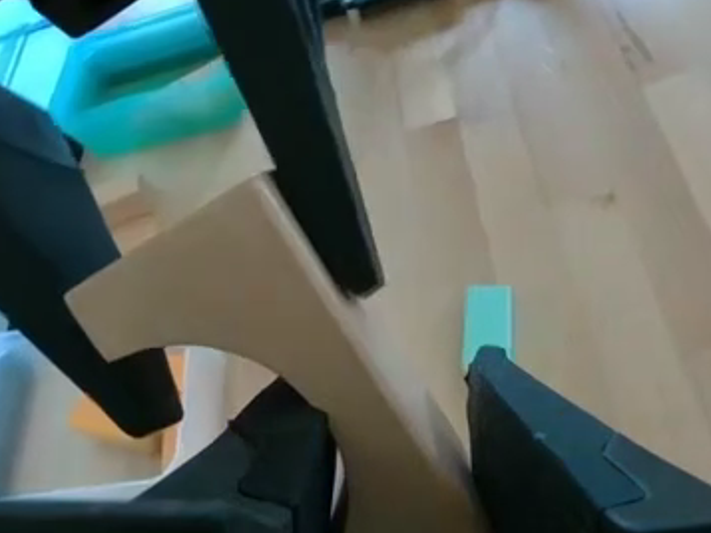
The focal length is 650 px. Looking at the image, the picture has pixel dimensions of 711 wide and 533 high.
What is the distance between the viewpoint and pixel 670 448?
36.2 cm

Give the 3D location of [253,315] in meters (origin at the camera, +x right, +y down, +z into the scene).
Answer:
(-0.014, 0.007, 0.091)

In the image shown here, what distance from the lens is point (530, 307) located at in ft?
1.44

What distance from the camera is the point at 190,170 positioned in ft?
2.07

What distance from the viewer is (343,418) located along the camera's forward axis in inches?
3.58

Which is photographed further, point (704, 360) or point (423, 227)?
point (423, 227)

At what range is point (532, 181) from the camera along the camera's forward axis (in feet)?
1.64

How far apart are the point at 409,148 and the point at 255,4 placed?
47.7 cm

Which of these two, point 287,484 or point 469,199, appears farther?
point 469,199

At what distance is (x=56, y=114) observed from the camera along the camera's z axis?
0.65 m

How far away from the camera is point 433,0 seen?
673mm

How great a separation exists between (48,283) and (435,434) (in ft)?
0.21

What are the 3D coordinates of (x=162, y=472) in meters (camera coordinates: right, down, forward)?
(-0.127, 0.135, 0.420)

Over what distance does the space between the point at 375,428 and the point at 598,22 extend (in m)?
0.59

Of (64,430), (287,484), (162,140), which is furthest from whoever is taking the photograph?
(162,140)

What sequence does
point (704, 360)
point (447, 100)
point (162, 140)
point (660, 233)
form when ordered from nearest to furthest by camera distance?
point (704, 360) → point (660, 233) → point (447, 100) → point (162, 140)

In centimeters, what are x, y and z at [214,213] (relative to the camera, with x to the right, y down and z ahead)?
(-2.0, -0.7, 8.9)

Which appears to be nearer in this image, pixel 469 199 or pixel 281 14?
pixel 281 14

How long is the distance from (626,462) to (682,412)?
1.148 feet

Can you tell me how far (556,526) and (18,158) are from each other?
92 millimetres

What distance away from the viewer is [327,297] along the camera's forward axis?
90mm

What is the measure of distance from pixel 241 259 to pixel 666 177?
0.45 meters

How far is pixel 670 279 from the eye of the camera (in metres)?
0.42
